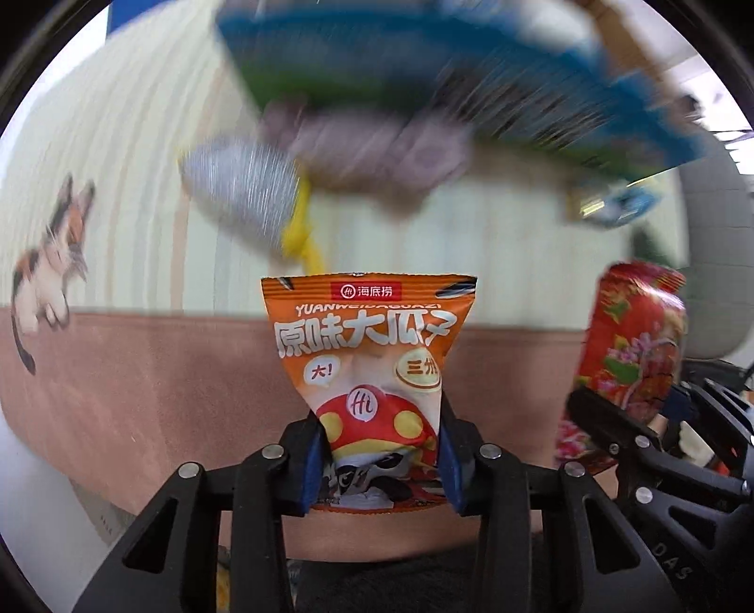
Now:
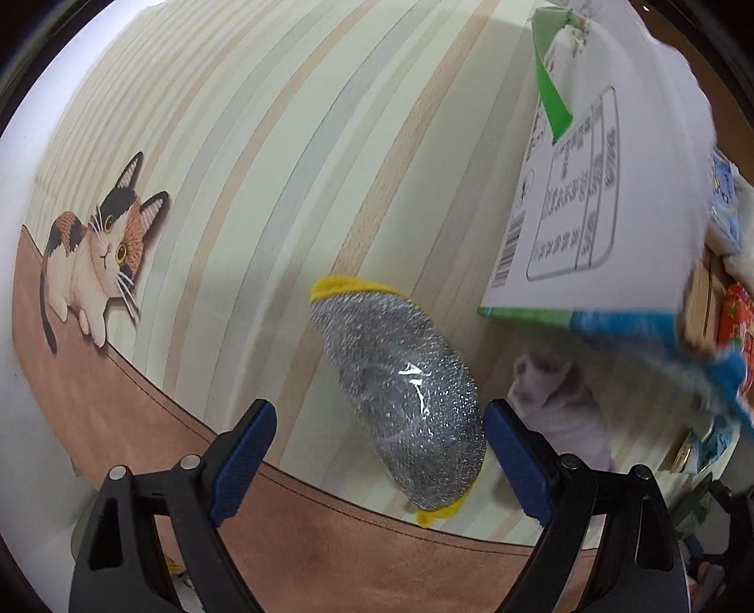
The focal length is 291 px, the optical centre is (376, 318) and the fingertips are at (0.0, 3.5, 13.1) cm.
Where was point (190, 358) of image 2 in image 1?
[115, 270]
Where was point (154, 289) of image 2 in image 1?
[93, 241]
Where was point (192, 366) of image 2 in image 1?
[117, 275]
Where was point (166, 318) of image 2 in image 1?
[102, 253]
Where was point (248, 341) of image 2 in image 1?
[149, 225]
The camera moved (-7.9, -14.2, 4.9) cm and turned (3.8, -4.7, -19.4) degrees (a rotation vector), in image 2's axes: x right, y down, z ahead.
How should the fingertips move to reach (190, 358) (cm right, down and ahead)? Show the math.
Same point in image 1: (115, 270)
Lens distortion: too large to triangulate
Depth ≈ 17.2 cm
Right of the camera ≈ -13.1 cm
Down from the camera ≈ 2.8 cm
From the fingertips = (right, down, depth) - fingertips = (-13.1, 2.8, 17.2) - (0.0, 3.5, 13.1) = (-13.1, -0.7, 4.1) cm
If I closed now, would that point be between the fingertips? no
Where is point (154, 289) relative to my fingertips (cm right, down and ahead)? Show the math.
Same point in image 1: (93, 241)
Lens distortion: too large to triangulate
Depth ≈ 17.2 cm
Right of the camera ≈ -16.8 cm
Down from the camera ≈ -2.2 cm
From the fingertips = (right, down, depth) - fingertips = (-16.8, -2.2, 17.2) - (0.0, 3.5, 13.1) = (-16.8, -5.7, 4.1) cm
If I closed now, would that point be between the fingertips? no
